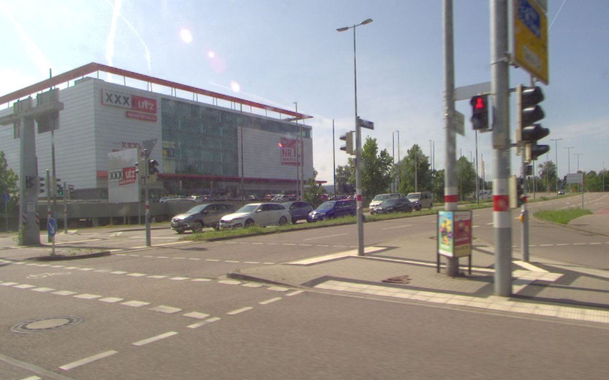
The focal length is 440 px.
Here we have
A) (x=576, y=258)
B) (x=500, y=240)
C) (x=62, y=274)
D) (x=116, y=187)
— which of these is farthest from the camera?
(x=116, y=187)

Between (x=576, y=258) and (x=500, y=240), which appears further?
(x=500, y=240)

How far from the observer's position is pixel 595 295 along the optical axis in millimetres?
6773

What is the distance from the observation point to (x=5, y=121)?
2256cm

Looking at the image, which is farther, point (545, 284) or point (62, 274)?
point (62, 274)

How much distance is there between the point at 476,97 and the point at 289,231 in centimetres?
1495

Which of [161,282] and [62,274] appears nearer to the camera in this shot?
[161,282]

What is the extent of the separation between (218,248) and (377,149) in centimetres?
5367

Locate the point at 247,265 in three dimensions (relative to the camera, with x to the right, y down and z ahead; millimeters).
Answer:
(-1366, 1763, 10682)

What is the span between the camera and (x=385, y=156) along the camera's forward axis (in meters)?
64.5

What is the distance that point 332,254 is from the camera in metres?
12.1

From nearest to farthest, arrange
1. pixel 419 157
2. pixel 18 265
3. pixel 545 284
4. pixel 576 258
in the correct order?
pixel 545 284
pixel 576 258
pixel 18 265
pixel 419 157

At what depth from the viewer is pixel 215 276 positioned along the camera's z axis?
9225mm

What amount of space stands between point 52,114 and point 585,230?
24.0m

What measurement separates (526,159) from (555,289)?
12.7 ft

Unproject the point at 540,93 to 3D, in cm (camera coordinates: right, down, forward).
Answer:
(350, -137, 640)

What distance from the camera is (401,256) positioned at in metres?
11.4

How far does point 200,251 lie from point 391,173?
51.9 metres

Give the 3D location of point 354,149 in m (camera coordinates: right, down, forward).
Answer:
(1.34, -1.03, 11.68)

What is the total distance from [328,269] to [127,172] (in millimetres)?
32270

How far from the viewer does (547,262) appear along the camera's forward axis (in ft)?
34.0

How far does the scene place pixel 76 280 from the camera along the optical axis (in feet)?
30.3

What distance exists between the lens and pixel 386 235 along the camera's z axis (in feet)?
58.6
